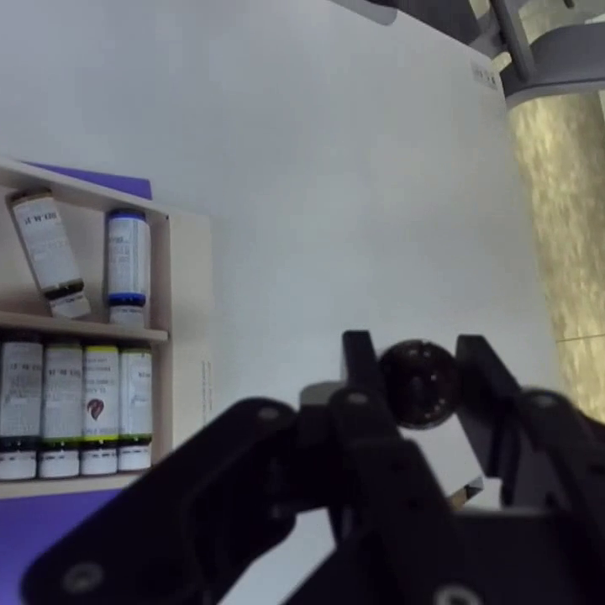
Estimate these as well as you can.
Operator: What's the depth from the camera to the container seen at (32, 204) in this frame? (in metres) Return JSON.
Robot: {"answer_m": 0.358}
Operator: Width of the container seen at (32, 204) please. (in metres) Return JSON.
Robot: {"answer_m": 0.025}
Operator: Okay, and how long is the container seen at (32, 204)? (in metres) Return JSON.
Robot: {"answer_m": 0.077}
